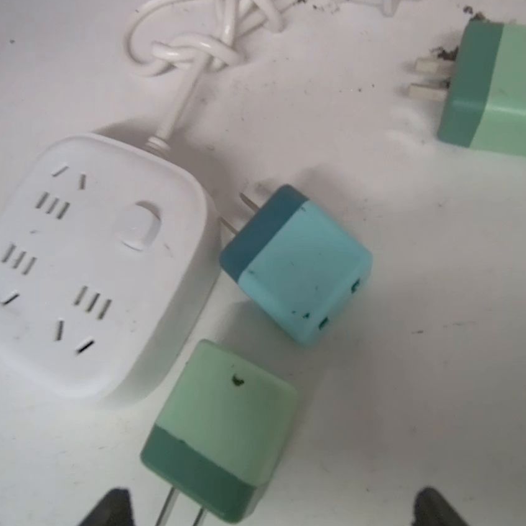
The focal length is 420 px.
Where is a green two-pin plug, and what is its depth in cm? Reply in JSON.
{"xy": [223, 431], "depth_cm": 13.9}
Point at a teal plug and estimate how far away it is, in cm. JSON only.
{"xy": [297, 264], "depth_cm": 15.1}
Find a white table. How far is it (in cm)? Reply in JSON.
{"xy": [516, 355], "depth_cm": 15.1}
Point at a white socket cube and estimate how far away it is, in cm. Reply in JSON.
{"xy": [85, 271], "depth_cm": 16.5}
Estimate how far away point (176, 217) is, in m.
0.164
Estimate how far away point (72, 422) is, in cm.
17.9
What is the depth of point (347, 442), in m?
0.153
